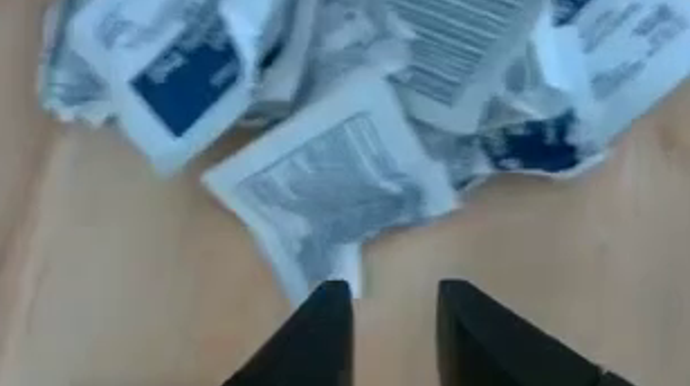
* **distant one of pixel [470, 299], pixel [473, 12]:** pixel [473, 12]
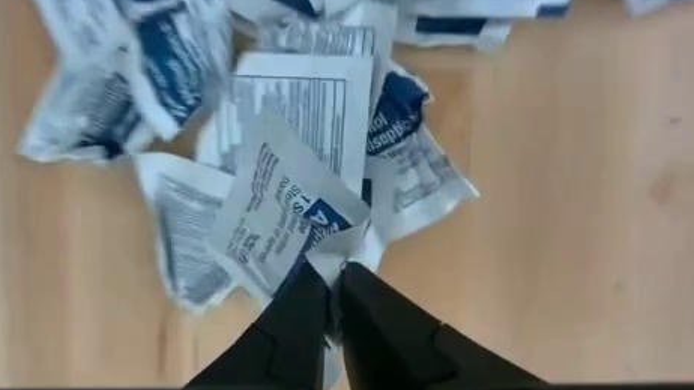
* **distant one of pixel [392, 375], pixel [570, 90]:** pixel [570, 90]
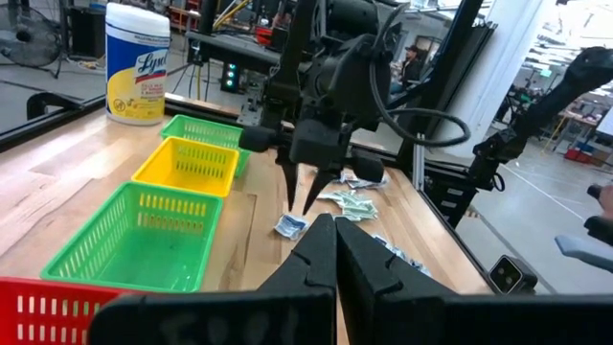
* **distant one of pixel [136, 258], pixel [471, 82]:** pixel [471, 82]
